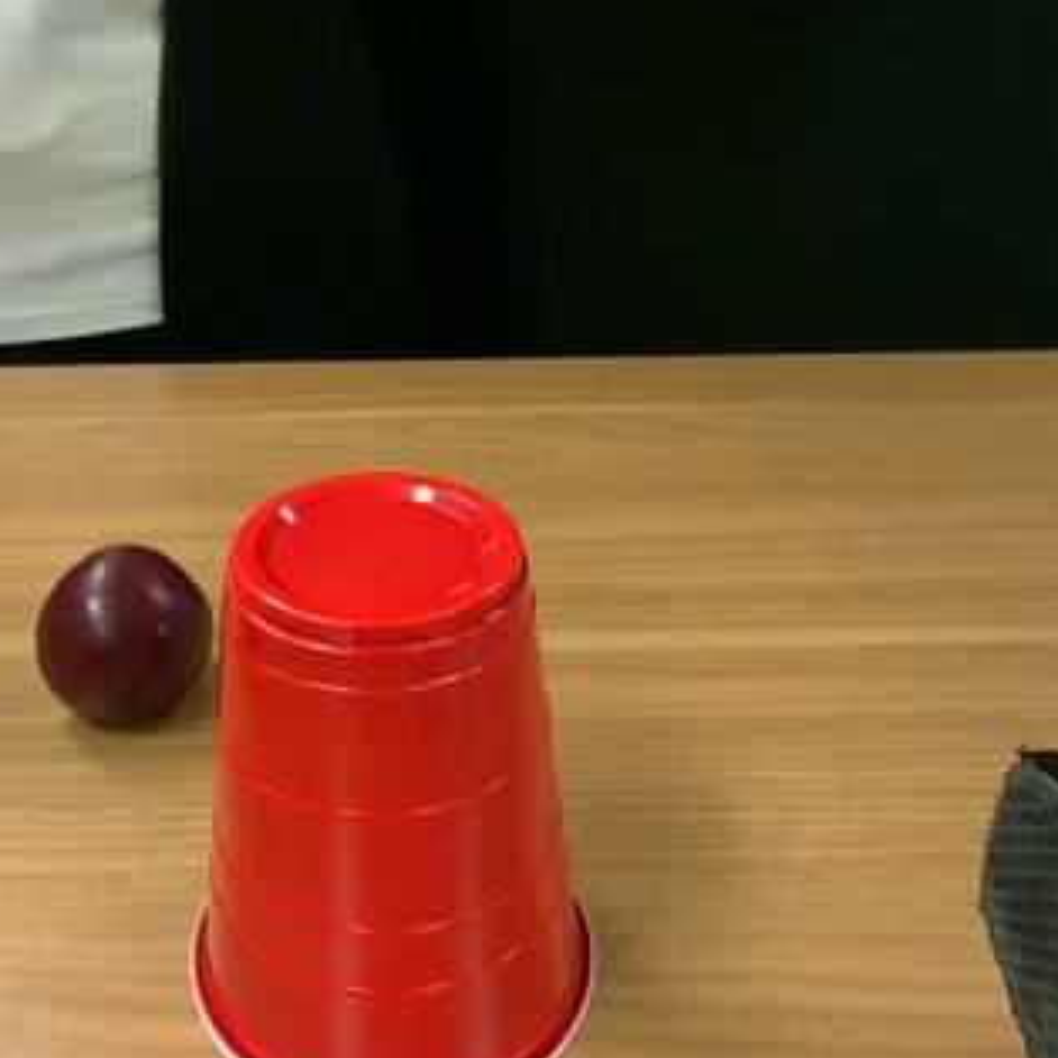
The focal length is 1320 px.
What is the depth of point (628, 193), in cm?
73.9
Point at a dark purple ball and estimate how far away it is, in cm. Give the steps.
Location: (122, 625)
Edges: (61, 698), (185, 574)
Span in the image = sqrt((185 - 61)^2 + (698 - 574)^2) = 175 px
True span: about 5.0 cm
Distance from the camera = focal length * true span / span in the image = 1320 * 5.0 / 175 = 37.7 cm
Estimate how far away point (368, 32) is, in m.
0.689
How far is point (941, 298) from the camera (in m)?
0.775
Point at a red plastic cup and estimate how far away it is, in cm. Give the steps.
Location: (392, 945)
Edges: (217, 798), (557, 798)
Span in the image = 557 - 217 = 340 px
True span: about 7.2 cm
Distance from the camera = focal length * true span / span in the image = 1320 * 7.2 / 340 = 28.0 cm
